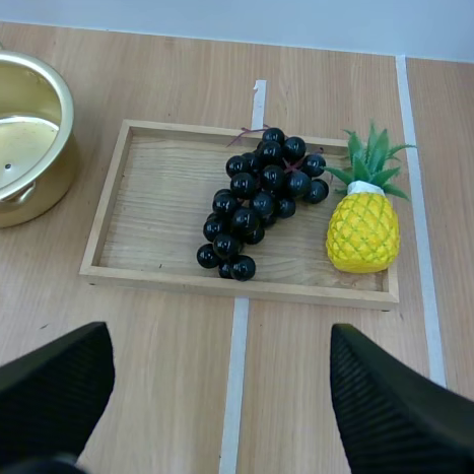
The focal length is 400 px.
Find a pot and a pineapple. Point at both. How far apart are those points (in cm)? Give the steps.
Pot: pixel (6, 144), depth ≈ 38.3 cm
Pineapple: pixel (362, 238), depth ≈ 29.6 cm
Difference across the image ≈ 34.0 cm
Depth difference = 38.3 - 29.6 = 8.7 cm
Straight-line distance = √(difference across the image² + depth difference²) = √(34.0² + 8.7²) = 35.1 cm
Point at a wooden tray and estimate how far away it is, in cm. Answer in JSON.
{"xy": [166, 174], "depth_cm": 37.5}
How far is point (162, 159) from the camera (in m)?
0.381
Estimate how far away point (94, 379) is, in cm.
10.6
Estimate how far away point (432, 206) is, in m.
0.385
